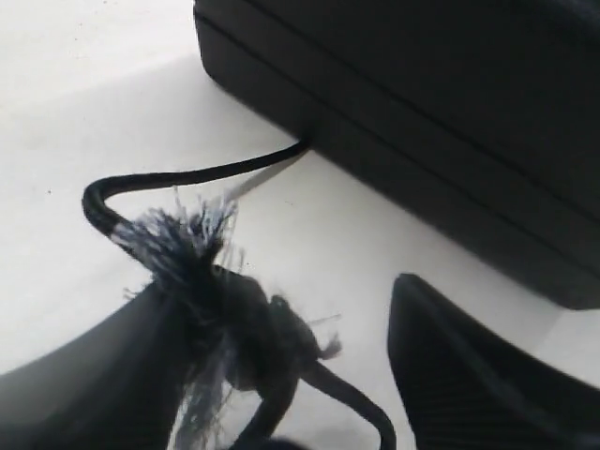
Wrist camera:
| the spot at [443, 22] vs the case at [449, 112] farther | the case at [449, 112] |
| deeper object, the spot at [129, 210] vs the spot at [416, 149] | the spot at [129, 210] |
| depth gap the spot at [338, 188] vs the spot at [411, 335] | 7.5 inches |
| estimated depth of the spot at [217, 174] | 11.1 inches |
